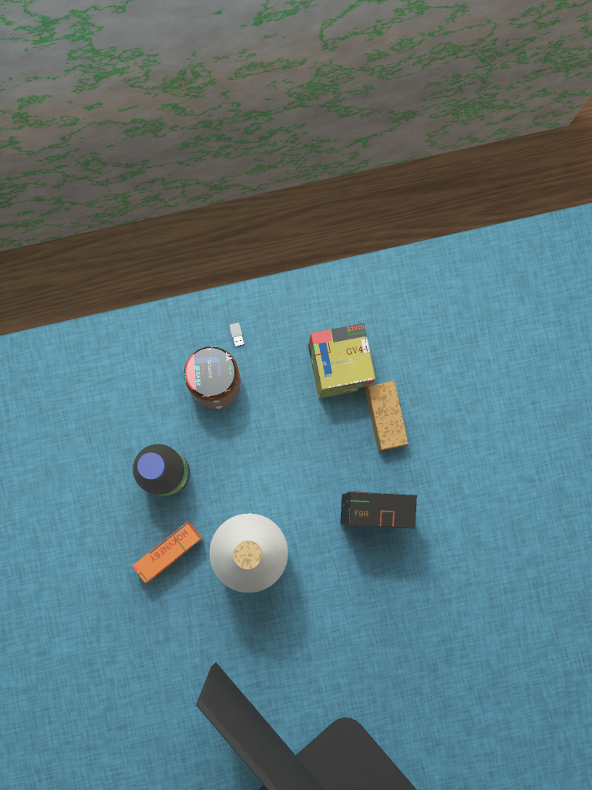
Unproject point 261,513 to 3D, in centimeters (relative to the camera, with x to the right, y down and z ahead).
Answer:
(-4.5, 15.4, 168.6)

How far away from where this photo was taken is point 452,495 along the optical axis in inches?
66.67

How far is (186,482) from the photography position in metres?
1.657

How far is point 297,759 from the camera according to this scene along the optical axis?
156.8cm

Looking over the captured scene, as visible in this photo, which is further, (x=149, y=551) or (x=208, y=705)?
(x=149, y=551)

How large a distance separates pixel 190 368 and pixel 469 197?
1044 millimetres

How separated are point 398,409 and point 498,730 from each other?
1.418 ft

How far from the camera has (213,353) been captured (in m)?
1.561

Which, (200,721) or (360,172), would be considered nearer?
(200,721)

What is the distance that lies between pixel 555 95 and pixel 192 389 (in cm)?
101.3

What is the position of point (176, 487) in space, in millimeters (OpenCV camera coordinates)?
(-144, 112, 1572)

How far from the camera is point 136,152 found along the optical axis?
6.560ft

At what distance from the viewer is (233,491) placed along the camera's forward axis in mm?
1688

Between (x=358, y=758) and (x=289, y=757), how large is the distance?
0.160 metres

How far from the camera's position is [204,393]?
1.557 metres

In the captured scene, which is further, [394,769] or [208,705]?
[394,769]

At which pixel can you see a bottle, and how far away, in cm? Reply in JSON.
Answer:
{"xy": [248, 552], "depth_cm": 137.2}

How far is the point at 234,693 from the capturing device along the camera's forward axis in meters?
1.520

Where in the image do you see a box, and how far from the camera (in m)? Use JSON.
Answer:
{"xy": [386, 416], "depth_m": 1.648}
